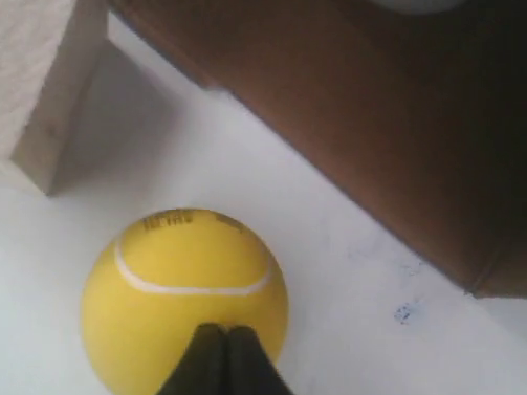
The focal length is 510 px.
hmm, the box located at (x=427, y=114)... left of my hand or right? right
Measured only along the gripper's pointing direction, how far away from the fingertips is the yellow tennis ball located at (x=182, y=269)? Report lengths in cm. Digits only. 1.0
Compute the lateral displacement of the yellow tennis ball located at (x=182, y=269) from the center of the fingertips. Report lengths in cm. left by 0.9
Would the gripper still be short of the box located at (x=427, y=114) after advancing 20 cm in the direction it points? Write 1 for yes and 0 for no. 0
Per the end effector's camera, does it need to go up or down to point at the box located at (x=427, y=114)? up
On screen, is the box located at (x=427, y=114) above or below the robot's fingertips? above
